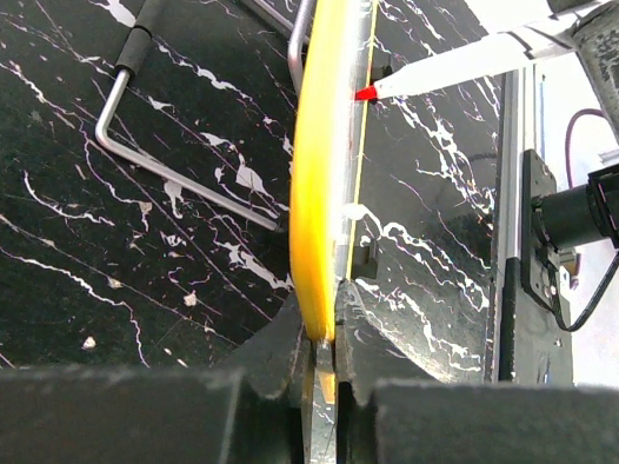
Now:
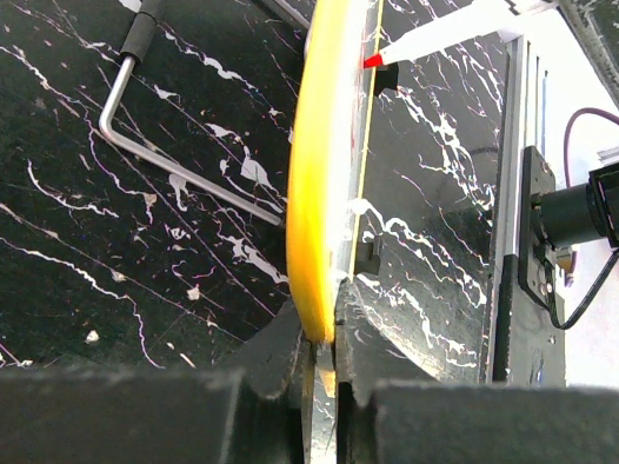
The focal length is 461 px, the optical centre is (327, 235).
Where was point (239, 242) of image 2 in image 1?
[235, 248]
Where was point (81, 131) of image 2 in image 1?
[77, 142]
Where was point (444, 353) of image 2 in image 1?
[447, 357]
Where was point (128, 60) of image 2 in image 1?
[123, 73]
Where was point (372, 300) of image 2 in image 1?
[371, 305]
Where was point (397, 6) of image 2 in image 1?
[390, 15]
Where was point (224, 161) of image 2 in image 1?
[219, 169]
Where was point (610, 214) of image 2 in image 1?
[611, 215]
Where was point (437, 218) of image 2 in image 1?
[436, 222]
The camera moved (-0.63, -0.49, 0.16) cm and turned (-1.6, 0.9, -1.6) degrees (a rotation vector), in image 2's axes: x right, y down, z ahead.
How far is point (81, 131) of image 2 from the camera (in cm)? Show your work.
Match in image 1: (77, 142)
Lens distortion: small
Without the rotation = (77, 142) rotated by (1.6, -0.9, 1.6) degrees = (69, 120)
Shift in x = 69 − 81 = -12 px
Pixels from centre = 69 − 327 = -258 px
Depth = (focal length × move right − pixels from centre × move ahead) / shift = (461 × (-0.63) − (-258) × 0.16) / (-12) = (-290.43 − (-41.28)) / (-12) = -249.15 / (-12) = 20.8 cm
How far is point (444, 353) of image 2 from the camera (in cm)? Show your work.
Match in image 1: (447, 357)
Lens distortion: small
Without the rotation = (447, 357) rotated by (1.6, -0.9, 1.6) degrees = (435, 346)
Shift in x = 435 − 444 = -9 px, too small to triangulate
Estimated depth ≈ 35.1 cm
